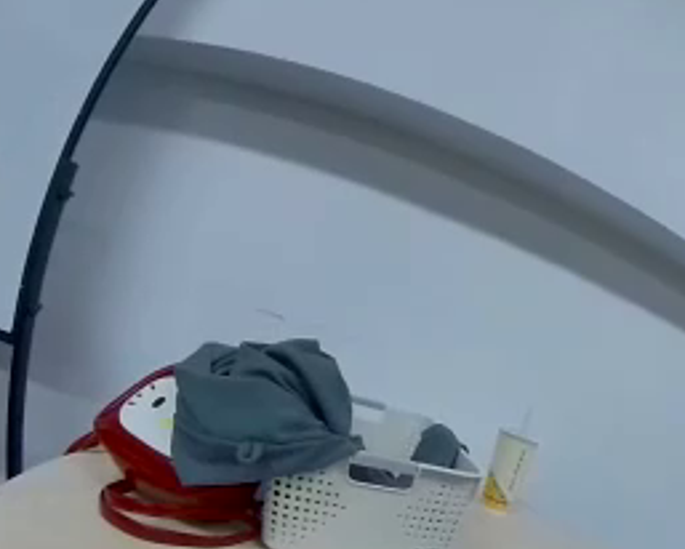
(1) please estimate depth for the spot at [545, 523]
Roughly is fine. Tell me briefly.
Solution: Roughly 23 inches.
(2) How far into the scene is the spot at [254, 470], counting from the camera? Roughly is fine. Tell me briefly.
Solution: Roughly 15 inches from the viewpoint.
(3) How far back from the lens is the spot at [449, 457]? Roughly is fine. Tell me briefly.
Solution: About 20 inches.
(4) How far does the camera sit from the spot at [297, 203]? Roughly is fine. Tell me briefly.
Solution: About 41 inches from the camera.
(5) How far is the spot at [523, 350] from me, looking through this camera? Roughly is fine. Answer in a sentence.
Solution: It's roughly 35 inches from the lens.
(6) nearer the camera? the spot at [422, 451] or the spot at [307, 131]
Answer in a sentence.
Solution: The spot at [422, 451] is nearer.
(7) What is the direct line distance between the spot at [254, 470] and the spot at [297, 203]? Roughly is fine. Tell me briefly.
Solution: Roughly 29 inches in a straight line.
